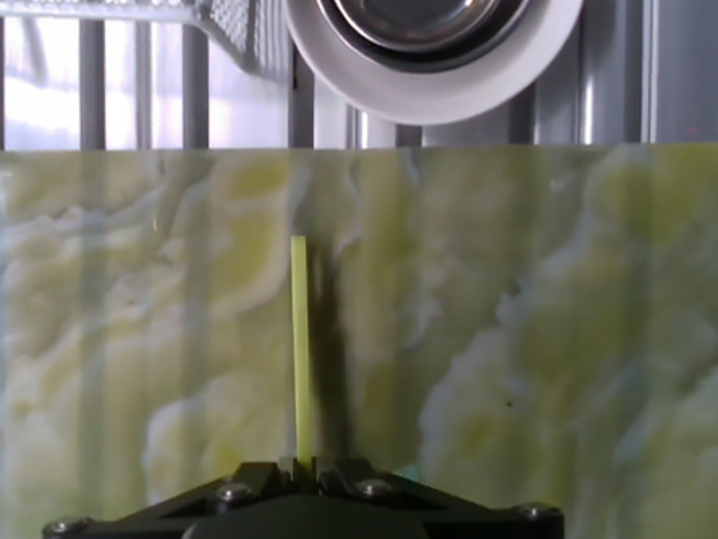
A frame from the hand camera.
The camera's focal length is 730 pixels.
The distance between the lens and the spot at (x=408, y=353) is 26.6 centimetres.
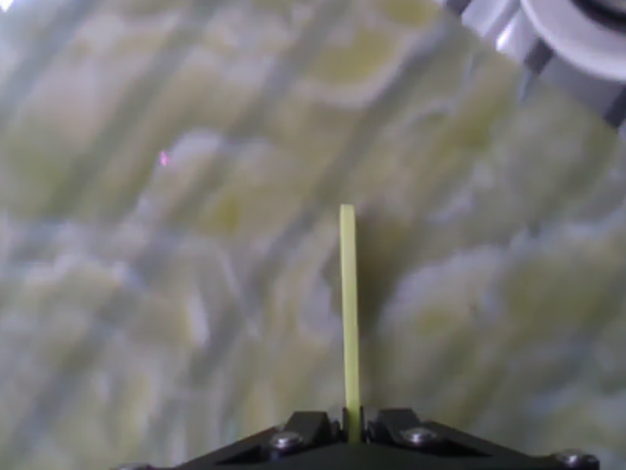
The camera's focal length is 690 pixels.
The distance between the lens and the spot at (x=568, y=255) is 27.1 centimetres.
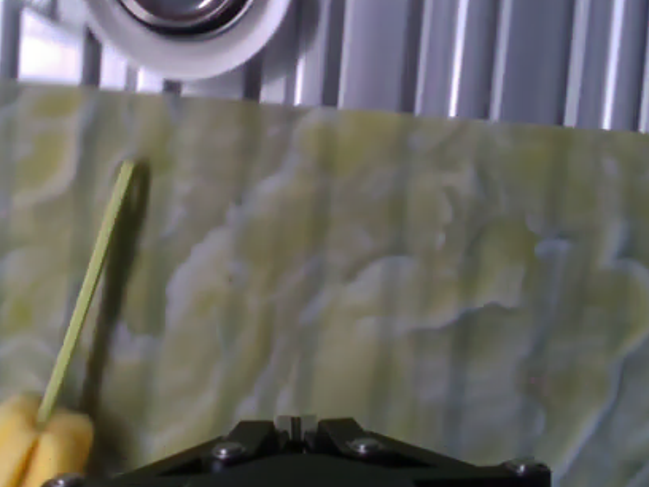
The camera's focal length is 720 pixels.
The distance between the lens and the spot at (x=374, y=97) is 36.0 centimetres.
